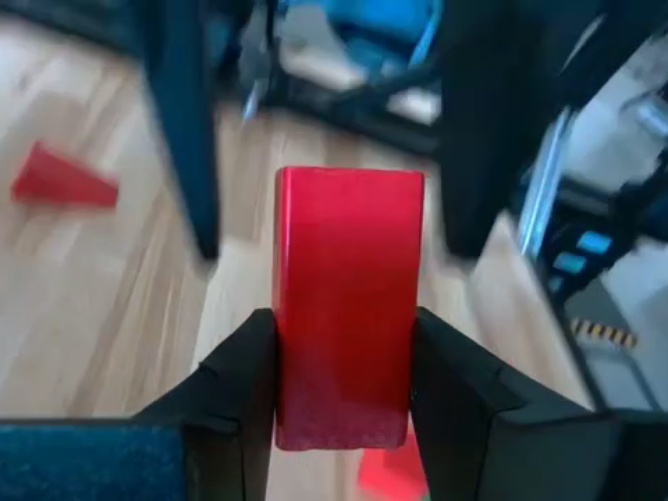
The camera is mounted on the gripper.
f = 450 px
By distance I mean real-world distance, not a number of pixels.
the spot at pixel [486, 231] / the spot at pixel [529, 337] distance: 329 mm
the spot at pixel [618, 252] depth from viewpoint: 653 mm
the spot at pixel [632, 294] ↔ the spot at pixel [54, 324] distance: 3178 mm
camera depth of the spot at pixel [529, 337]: 399 mm
